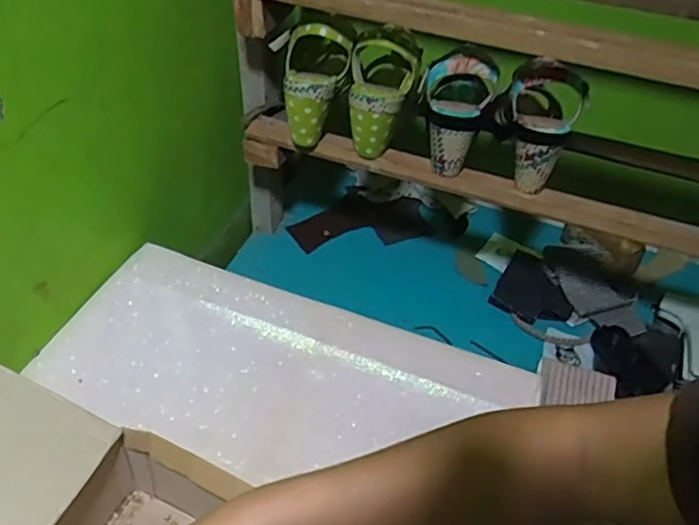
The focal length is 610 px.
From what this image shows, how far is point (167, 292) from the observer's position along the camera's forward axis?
0.713m

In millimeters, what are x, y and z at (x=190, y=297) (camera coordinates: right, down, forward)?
(-184, 41, 707)

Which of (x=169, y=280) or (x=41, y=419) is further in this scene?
(x=169, y=280)

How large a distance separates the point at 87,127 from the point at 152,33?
0.146 m

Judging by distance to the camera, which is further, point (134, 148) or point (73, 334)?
point (134, 148)

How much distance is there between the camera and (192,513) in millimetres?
544

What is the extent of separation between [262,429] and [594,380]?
1.156 feet

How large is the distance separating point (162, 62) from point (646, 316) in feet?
2.424

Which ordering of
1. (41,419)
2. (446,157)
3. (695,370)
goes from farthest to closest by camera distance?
(695,370) > (446,157) > (41,419)

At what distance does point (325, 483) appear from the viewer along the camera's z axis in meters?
0.337

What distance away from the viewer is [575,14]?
71.3 centimetres

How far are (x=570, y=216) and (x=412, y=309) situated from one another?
0.280 m

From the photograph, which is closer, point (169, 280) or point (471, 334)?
point (169, 280)

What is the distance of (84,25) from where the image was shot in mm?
607

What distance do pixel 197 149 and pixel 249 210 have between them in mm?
179

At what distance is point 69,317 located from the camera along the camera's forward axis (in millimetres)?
679

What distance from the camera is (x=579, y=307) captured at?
0.888 metres

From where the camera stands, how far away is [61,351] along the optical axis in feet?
2.122

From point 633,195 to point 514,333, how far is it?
1.161 ft

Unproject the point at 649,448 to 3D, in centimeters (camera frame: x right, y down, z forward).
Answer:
(15.2, 9.4, 30.8)

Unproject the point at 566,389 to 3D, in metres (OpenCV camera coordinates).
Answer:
(0.228, 0.134, 0.642)

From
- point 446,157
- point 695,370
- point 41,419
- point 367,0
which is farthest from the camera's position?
point 695,370

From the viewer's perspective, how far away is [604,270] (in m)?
0.946
